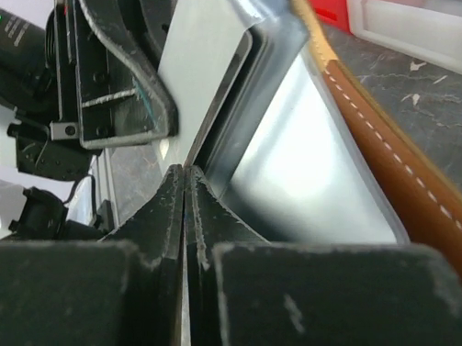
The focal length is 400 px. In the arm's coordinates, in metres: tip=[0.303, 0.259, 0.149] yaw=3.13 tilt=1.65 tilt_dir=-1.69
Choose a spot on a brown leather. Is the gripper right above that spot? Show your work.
Brown leather: at (444, 221)
Going straight down, the gripper lands at: (405, 276)
Gap right in the picture ≈ 0.068 m
Gap up in the picture ≈ -0.050 m, after correcting for the viewing angle (in raw pixels, the point is above the landing spot)
Picture right, in the arm's axes = (cos(yaw), sin(yaw)) = (cos(3.13), sin(3.13)) = (-1.000, 0.012)
Picture up, in the arm's axes = (-sin(yaw), cos(yaw)) = (-0.012, -1.000)
Move = gap right * picture right + gap up * picture up = 0.068 * (-1.000, 0.012) + (-0.050) * (-0.012, -1.000) = (-0.067, 0.051) m
Goal = tip + move = (0.303, 0.259) + (-0.067, 0.051) = (0.236, 0.310) m
Distance to move = sqrt((-0.067)^2 + 0.051^2) = 0.084 m
Lined up (within 0.02 m)? 0.084 >= 0.02, so no
